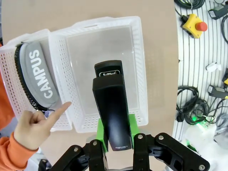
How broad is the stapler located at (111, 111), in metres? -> 0.027 m
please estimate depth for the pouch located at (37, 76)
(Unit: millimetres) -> 327 mm
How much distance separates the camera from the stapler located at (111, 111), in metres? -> 0.115 m
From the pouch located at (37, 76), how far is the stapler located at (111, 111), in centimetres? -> 30.9 cm
